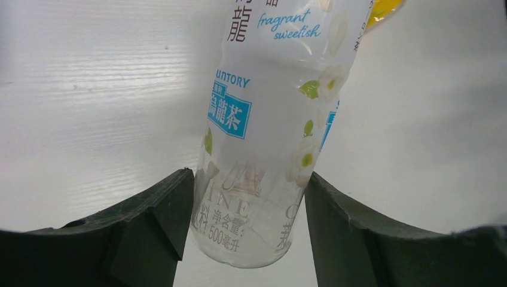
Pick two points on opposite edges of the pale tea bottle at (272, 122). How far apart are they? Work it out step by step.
Actual size ≈ 5.6 cm
Opposite edges: (210, 101), (324, 140)
Size in the image = sqrt((324 - 210)^2 + (140 - 101)^2) = 120 px
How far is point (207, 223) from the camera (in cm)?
12.6
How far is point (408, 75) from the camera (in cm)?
35.8
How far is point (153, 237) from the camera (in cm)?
9.2
